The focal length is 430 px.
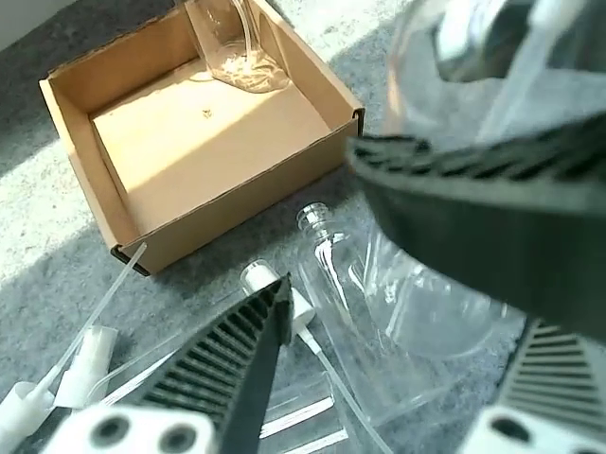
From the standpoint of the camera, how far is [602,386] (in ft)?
0.264

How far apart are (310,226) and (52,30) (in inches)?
11.31

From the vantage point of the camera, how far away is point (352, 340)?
0.705 ft

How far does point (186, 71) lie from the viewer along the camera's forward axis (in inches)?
12.18

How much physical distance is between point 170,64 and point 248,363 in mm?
270

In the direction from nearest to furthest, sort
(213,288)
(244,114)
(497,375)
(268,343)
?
(268,343) < (497,375) < (213,288) < (244,114)

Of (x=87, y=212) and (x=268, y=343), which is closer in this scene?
(x=268, y=343)

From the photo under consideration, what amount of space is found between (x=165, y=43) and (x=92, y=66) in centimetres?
5.0

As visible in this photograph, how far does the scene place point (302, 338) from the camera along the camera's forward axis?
0.706 ft

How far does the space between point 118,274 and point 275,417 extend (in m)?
0.122

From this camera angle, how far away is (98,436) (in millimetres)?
74

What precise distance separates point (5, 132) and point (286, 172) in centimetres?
22.8

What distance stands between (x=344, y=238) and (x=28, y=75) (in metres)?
0.285

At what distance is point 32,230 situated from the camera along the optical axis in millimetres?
272

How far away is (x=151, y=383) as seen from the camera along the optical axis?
0.288 ft

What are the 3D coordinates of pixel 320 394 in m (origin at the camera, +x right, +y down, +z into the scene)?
(0.009, 0.081, 0.207)

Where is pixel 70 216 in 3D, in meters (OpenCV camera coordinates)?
(-0.147, -0.007, 0.272)

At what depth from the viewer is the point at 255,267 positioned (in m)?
0.230

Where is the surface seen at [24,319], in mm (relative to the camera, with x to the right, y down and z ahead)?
(-160, 53, 247)

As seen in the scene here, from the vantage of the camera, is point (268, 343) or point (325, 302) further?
point (325, 302)

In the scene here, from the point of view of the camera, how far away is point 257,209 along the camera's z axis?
243 millimetres

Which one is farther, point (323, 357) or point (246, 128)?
point (246, 128)

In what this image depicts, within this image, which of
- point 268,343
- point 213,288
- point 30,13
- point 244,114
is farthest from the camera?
point 30,13
